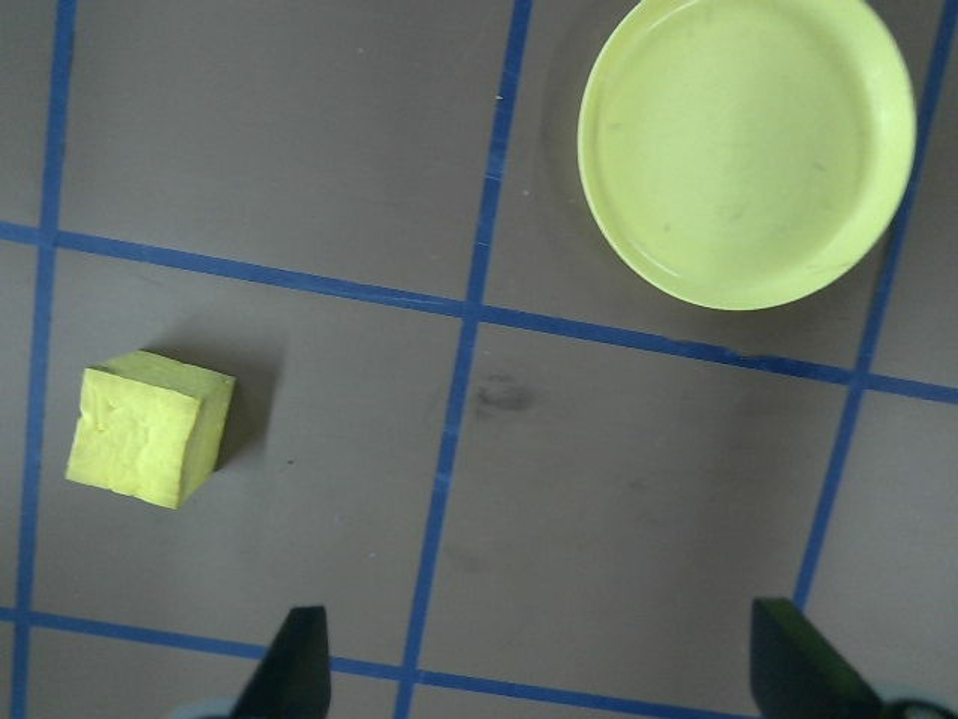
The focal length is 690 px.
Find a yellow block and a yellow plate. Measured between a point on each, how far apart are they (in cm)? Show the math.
Yellow block: pixel (148, 429), depth: about 35.4 cm
Yellow plate: pixel (747, 143), depth: about 38.8 cm
Offset across the image: about 35.6 cm
Depth offset = 38.8 - 35.4 = 3.4 cm
Distance = sqrt(offset across the image^2 + depth offset^2) = sqrt(35.6^2 + 3.4^2) = 35.8 cm
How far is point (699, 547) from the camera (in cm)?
43.4
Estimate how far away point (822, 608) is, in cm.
44.4
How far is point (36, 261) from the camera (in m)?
0.394
